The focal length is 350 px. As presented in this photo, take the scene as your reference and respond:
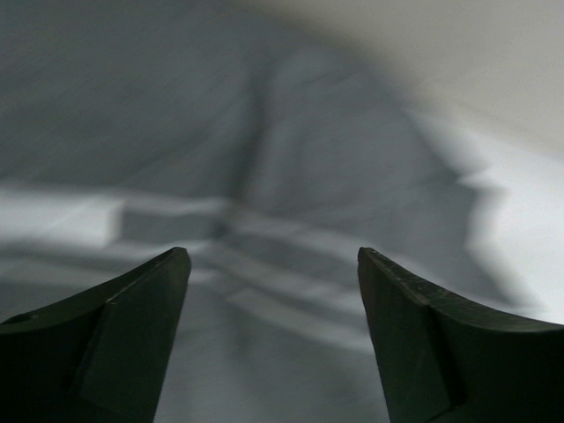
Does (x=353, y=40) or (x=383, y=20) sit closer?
(x=383, y=20)

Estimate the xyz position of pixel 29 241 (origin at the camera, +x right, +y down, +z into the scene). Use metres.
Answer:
(-0.173, 0.017, 0.231)

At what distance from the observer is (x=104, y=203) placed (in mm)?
245

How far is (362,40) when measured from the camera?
291mm

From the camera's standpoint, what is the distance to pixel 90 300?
8.8cm

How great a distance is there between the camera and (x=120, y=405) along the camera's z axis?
0.089m

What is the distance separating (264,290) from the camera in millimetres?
285

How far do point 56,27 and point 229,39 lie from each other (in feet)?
0.423

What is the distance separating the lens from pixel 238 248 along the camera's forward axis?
274 millimetres

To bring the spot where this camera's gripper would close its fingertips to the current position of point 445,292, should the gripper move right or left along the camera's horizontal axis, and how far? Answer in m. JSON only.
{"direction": "right", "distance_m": 0.050}

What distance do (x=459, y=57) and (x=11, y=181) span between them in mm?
360

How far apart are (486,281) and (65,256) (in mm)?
413

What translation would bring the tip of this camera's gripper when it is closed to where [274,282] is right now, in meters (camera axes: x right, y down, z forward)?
(-0.003, 0.039, 0.141)

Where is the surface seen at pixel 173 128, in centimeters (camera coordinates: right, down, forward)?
(-8.3, -6.6, 25.7)

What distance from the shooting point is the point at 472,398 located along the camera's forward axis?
0.208ft

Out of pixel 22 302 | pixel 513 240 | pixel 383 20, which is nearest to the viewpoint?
pixel 22 302

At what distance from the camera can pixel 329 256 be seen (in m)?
0.314

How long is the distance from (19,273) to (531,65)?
42.9 centimetres

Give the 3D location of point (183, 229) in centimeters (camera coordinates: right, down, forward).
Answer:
(-7.6, 1.0, 25.9)

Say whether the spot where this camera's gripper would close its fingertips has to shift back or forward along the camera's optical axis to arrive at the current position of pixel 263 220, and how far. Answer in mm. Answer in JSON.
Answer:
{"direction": "forward", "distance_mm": 131}

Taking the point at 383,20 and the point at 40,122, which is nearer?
the point at 40,122

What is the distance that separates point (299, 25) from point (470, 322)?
11.02 inches

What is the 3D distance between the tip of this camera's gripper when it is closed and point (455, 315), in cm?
8.7

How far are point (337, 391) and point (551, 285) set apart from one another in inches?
13.53

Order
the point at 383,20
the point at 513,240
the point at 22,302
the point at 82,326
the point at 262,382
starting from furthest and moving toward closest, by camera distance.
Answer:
the point at 513,240
the point at 262,382
the point at 383,20
the point at 22,302
the point at 82,326

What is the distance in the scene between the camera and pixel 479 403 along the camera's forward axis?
0.062m

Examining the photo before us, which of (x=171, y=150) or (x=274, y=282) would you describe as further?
(x=274, y=282)
